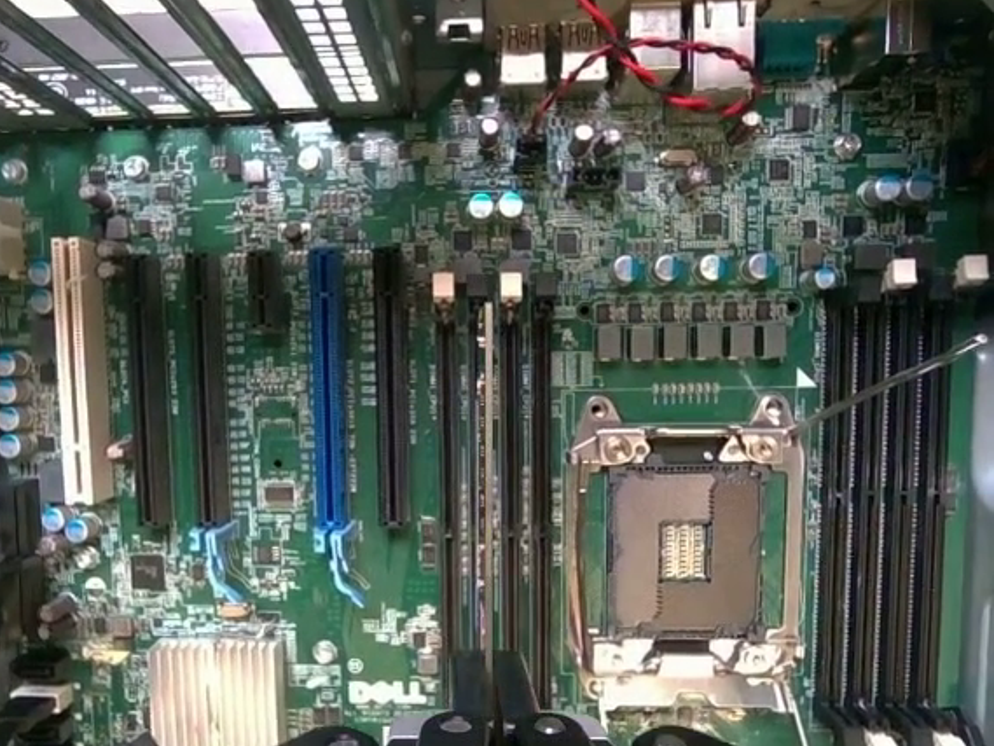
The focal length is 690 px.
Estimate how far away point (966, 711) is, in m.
0.221
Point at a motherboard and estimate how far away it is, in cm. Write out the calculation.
Location: (367, 402)
Edges: (39, 482), (966, 448)
Span in pixels = √((966 − 39)² + (482 − 448)²) = 928 px
Real span ≈ 30.9 cm
Depth = focal length × real span / span in pixels = 690 × 30.9 / 928 = 23.0 cm
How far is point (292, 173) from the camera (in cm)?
22.6
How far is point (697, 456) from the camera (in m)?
0.224
